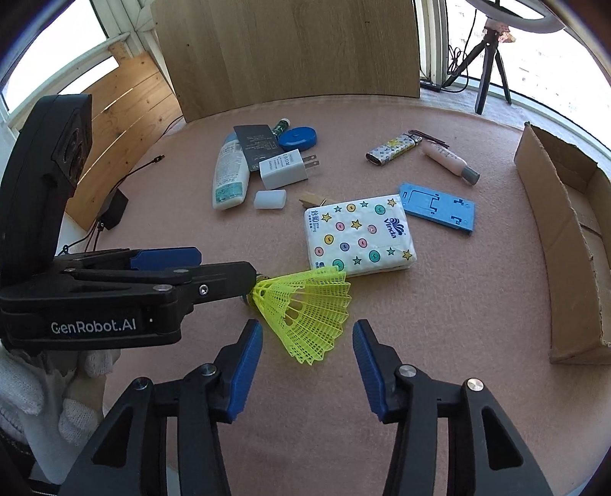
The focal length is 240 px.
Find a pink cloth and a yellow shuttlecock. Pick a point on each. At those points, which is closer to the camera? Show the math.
Pink cloth: at (467, 312), depth ≈ 14.2 cm
Yellow shuttlecock: at (304, 307), depth ≈ 16.7 cm
Depths: 14.2 < 16.7
Answer: pink cloth
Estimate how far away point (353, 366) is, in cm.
14.5
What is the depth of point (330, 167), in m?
0.25
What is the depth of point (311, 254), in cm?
16.3
